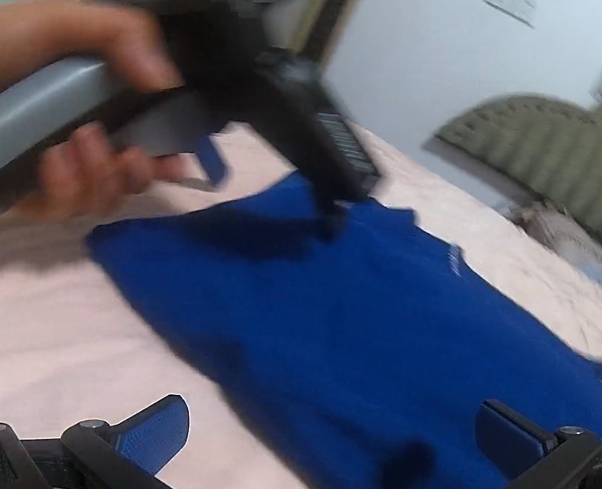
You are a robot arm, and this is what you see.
I'd like to know which is nearer the camera: the spot at (549, 150) or the bedspread @ (12, 325). Format: JSON

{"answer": "bedspread @ (12, 325)"}

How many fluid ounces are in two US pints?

Two US pints equal 32 US fluid ounces.

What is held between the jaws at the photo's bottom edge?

Nothing, they're open

Verify: the spot at (129, 346) has smaller depth from the camera than the spot at (421, 99). Format: JSON

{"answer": true}

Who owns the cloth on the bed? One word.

Unknown

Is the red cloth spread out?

The cloth is blue, not red

